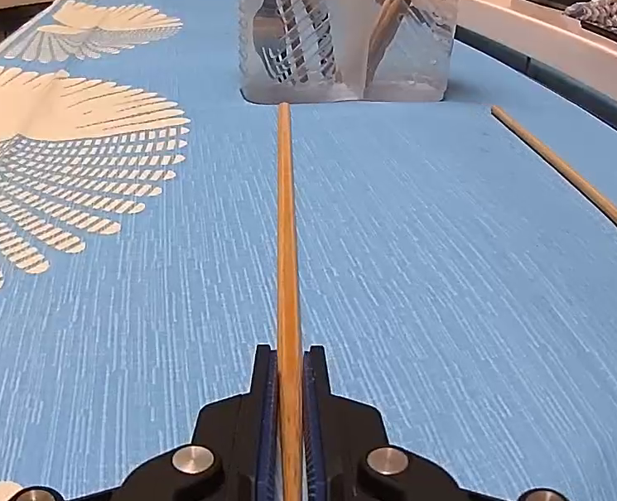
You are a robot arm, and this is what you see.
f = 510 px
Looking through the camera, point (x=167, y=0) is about 59.0 centimeters away.
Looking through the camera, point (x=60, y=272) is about 15.8 centimeters away.
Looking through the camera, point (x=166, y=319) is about 14.7 centimeters away.
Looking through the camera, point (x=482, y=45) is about 50.4 centimeters away.
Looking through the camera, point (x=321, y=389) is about 10.3 centimeters away.
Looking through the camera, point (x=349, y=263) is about 17.5 centimeters away.
